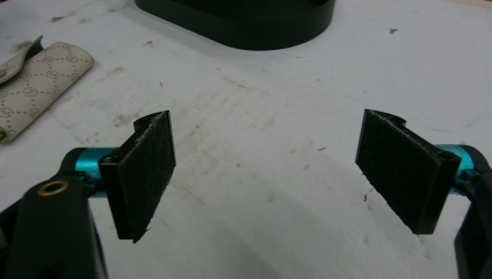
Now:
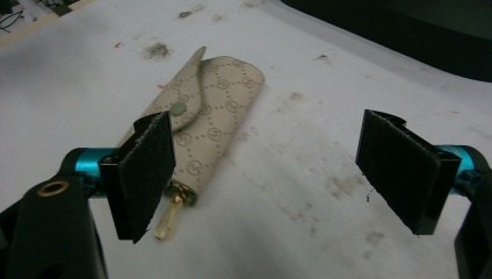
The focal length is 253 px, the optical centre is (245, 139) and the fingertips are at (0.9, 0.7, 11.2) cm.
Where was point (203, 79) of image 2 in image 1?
[32, 57]
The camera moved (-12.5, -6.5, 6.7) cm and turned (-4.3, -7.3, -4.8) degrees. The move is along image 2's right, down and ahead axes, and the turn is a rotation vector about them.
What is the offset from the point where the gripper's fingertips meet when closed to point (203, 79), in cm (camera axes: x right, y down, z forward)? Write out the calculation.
Same point in image 1: (32, 57)
Lens distortion: small
Without the rotation = (32, 57) rotated by (4.3, 7.3, 4.8) degrees = (85, 29)
Parallax in x = 85 - 203 = -118 px
Pixels from centre = 85 - 245 = -160 px
Depth = (focal length * move right - pixels from centre * move ahead) / parallax = (253 * (-12.5) - (-160) * 6.7) / (-118) = (-3162.5 - (-1072)) / (-118) = -2090.5 / (-118) = 17.7 cm
Right of the camera = (x - centre x) * depth / focal length = (203 - 245) * 17.7 / 253 = -2.9 cm
Down from the camera = (y - centre y) * depth / focal length = (79 - 139) * 17.7 / 253 = -4.2 cm
From the fingertips = (right, down, depth) - fingertips = (-2.9, -4.2, 17.7) - (0.9, 0.7, 11.2) = (-3.8, -4.9, 6.5) cm
Would closing now pinch that exact spot? no
